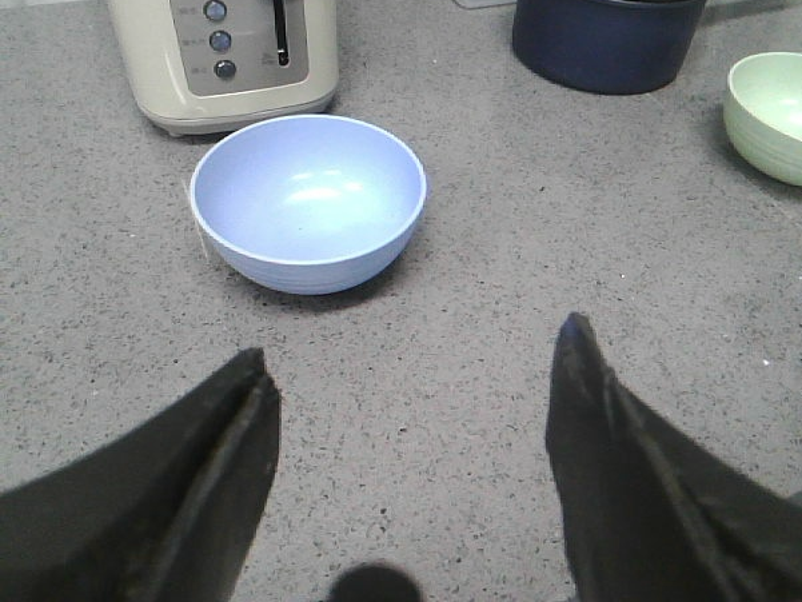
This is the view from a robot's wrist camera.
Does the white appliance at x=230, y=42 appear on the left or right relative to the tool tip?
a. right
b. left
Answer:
b.
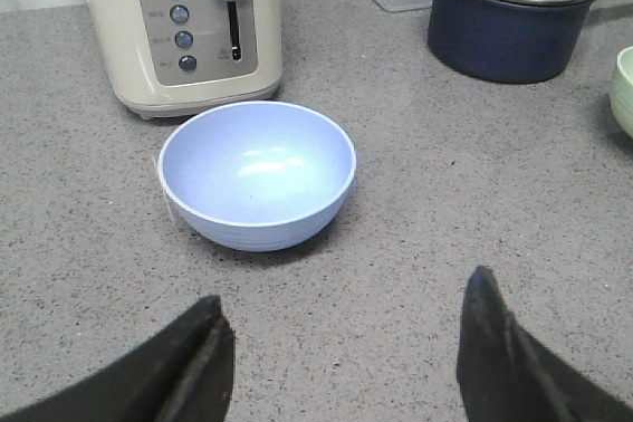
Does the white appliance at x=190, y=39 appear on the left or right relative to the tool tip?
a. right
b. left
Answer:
b.
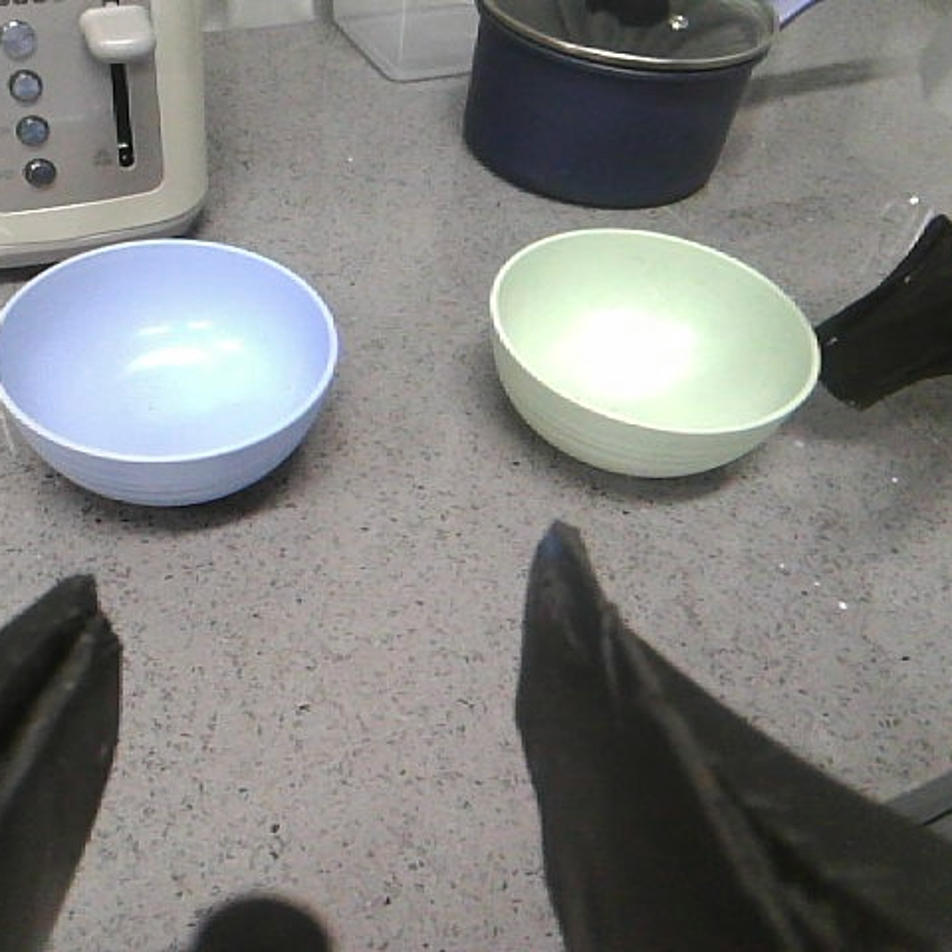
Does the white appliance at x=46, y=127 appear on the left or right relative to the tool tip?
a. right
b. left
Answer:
b.
